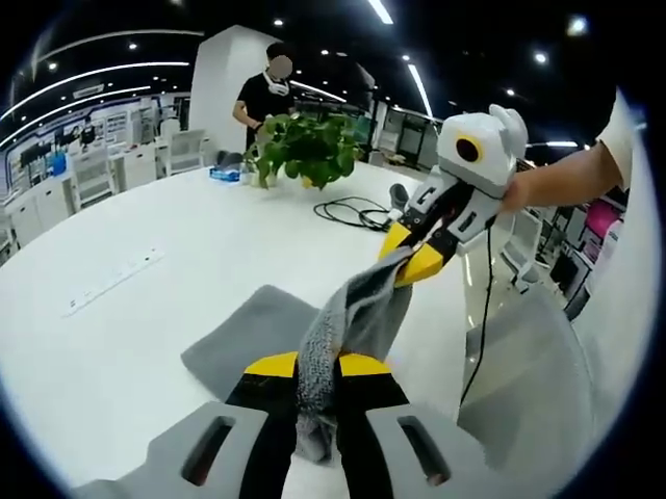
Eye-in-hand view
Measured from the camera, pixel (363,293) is 0.139 m away.
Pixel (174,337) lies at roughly 0.234 m from the camera.
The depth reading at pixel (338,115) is 0.624 m.
